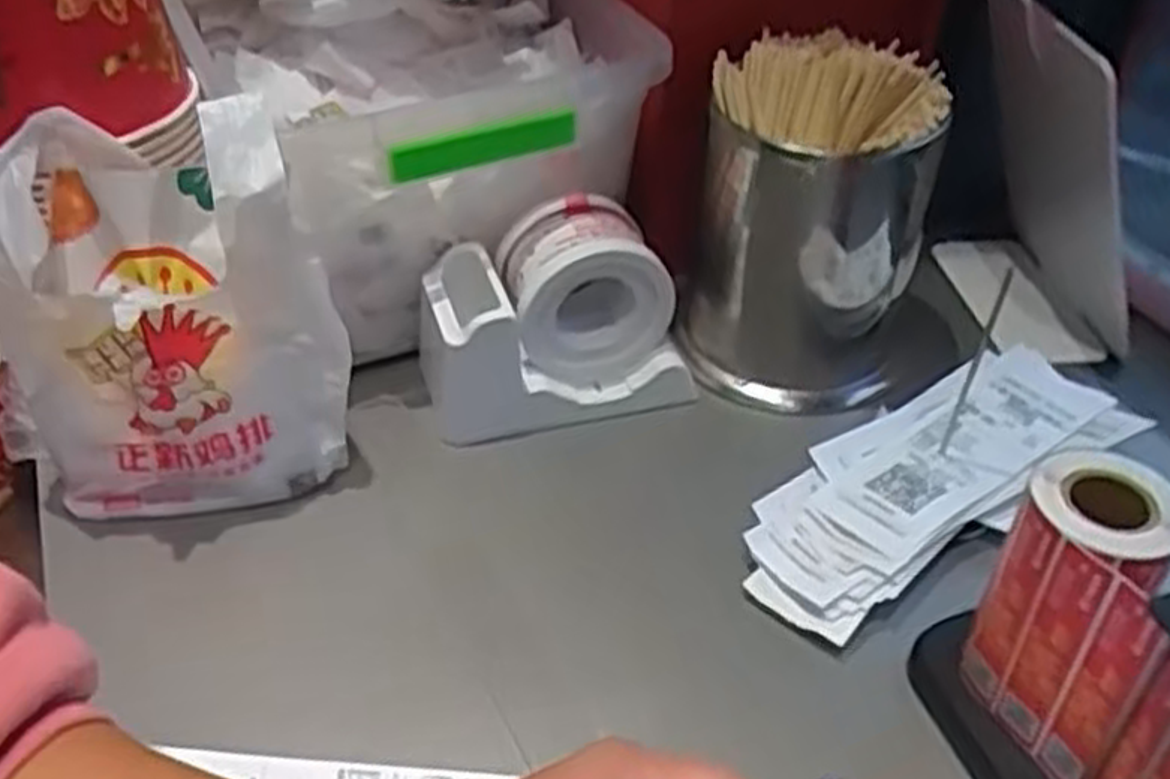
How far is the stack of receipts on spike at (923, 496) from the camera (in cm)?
58.7
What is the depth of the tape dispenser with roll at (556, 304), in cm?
64.5
